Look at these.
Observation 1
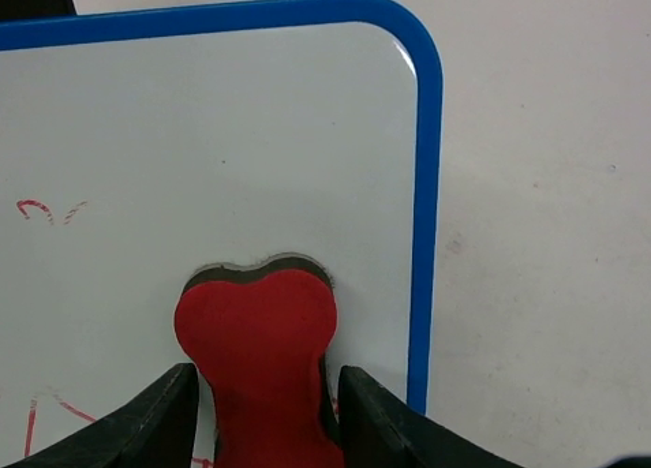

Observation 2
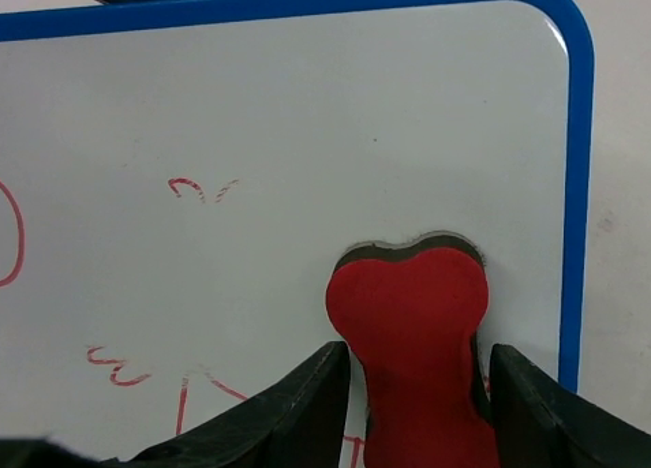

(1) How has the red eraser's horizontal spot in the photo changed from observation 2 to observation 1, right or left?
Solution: Left
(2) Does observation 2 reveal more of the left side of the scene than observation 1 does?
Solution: Yes
